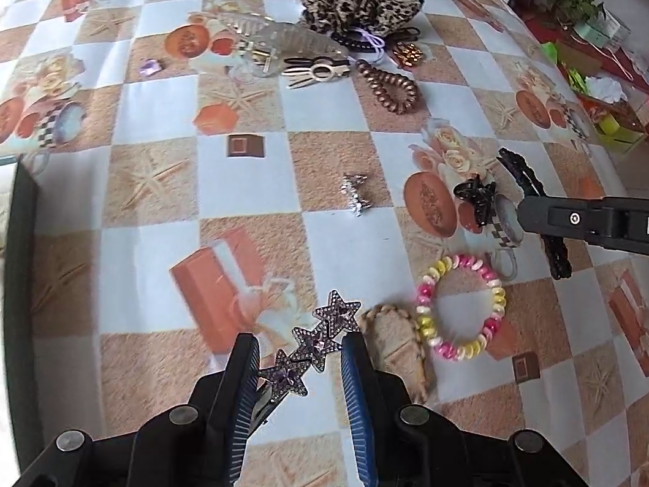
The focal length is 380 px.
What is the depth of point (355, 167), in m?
0.259
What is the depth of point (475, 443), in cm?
6.7
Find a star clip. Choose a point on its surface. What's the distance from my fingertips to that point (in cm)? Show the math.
Where the fingertips would meet: at (299, 344), depth ≈ 13.1 cm
Star clip: at (338, 313), depth ≈ 13.6 cm
Ahead = object depth - fingertip depth = 13.6 - 13.1 = 0.5 cm
Right of the fingertips ≈ 1.4 cm
Down from the fingertips ≈ -1.0 cm
Straight-line distance = √(ahead² + right² + down²) = √(0.5² + 1.4² + (-1.0)²) = 1.8 cm
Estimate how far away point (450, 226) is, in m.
0.253
